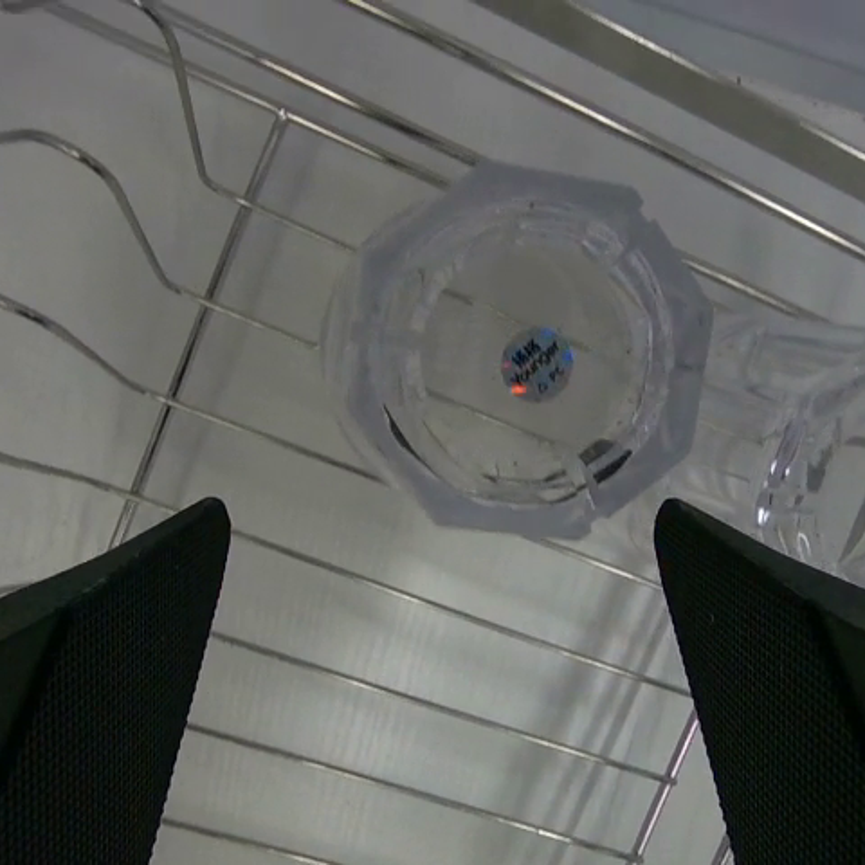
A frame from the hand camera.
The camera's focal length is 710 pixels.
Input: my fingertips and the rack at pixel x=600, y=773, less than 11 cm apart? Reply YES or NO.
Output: NO
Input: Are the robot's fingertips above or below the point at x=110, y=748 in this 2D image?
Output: above
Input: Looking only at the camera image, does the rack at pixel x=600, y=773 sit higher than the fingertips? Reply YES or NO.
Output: NO
